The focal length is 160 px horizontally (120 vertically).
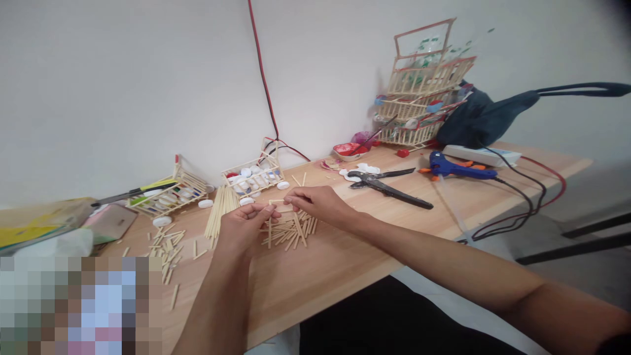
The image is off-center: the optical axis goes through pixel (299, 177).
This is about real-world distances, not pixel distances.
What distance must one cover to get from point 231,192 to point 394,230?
0.376 meters

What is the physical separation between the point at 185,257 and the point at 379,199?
1.372 ft

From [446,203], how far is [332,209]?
0.262 m

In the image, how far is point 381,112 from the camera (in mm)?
455

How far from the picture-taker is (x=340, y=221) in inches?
9.19

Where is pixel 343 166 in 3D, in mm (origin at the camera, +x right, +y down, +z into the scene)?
(133, -45, 471)

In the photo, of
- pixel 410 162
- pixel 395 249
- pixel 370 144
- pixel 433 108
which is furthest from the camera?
pixel 370 144

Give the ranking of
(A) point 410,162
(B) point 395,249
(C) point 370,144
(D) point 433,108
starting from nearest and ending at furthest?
(B) point 395,249 → (D) point 433,108 → (A) point 410,162 → (C) point 370,144

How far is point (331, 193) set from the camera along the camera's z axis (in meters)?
0.256

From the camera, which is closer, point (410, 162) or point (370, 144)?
point (410, 162)

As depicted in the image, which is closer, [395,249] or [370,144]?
[395,249]

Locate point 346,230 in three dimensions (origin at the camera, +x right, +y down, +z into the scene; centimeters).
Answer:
(7.1, 10.4, 23.4)

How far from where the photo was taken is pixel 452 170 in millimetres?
349

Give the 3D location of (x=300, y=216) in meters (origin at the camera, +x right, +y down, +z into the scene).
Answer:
(0.002, 0.109, 0.327)

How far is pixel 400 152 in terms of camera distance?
1.512 ft

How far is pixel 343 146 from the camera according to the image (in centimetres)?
50.9

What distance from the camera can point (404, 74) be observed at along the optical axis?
36.7 centimetres

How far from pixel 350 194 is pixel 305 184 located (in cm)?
12.0

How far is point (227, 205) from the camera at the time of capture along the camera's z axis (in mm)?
387

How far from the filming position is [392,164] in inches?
17.59

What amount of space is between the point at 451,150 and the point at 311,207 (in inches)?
18.21

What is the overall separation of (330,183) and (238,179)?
233 mm
